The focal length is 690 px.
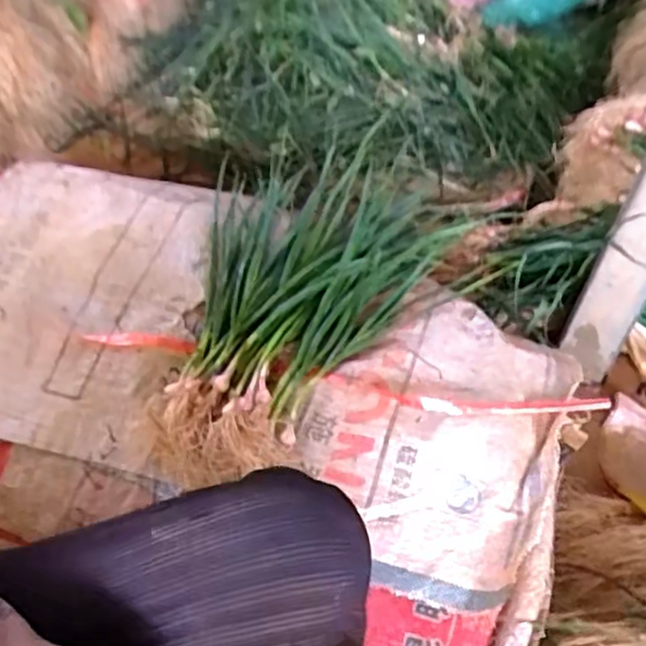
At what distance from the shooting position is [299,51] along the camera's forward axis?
147.5 centimetres

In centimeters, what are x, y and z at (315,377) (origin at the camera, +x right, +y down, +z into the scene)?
(-0.8, 6.1, 76.5)

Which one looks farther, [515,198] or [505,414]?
[515,198]

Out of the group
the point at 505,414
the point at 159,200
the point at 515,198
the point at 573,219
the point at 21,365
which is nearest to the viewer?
the point at 505,414

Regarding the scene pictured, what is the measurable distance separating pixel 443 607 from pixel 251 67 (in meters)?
1.186

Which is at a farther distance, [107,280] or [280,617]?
[107,280]

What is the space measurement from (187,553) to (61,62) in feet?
4.492

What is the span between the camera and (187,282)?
0.846m

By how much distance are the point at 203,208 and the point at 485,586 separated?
23.62 inches

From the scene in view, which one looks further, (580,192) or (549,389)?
(580,192)

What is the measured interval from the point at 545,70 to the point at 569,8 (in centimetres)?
21.7

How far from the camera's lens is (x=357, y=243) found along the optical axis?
2.854 ft

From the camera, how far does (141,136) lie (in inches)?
61.50

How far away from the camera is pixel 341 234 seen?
0.903 metres

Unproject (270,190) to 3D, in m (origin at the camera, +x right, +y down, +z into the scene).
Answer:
(-0.073, -0.182, 0.965)

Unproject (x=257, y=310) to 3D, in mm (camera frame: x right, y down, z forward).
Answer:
(-78, -14, 818)

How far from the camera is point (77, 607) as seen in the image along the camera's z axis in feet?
1.053

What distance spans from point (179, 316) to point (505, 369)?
1.253 ft

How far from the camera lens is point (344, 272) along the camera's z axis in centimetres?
83.3

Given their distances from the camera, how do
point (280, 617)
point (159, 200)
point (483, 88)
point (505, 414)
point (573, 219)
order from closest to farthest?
point (280, 617) → point (505, 414) → point (159, 200) → point (573, 219) → point (483, 88)

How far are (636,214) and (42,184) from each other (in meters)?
0.758

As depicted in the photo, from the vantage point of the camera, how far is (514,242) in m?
1.175

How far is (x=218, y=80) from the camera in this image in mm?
1591
